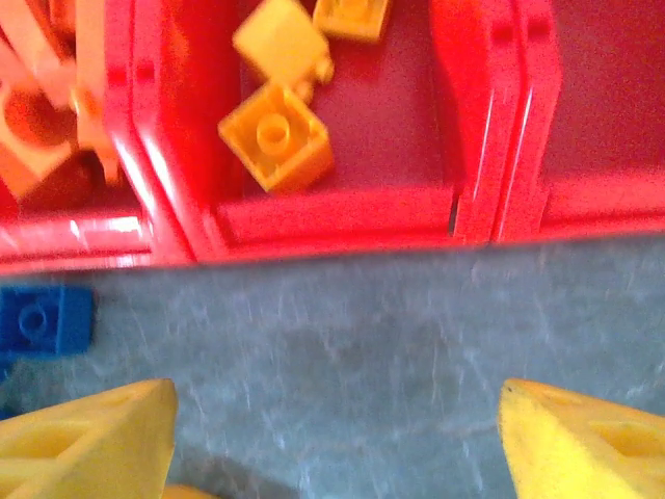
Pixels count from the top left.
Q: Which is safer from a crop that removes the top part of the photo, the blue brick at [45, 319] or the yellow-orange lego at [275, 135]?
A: the blue brick
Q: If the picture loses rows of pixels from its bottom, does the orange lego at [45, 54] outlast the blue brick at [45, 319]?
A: yes
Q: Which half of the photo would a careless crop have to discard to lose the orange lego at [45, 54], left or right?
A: left
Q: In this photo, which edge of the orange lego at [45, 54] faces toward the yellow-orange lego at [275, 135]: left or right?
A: right
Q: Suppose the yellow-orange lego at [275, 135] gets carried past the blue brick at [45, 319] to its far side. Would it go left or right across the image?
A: left
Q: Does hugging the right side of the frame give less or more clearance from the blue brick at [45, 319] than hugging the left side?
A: more
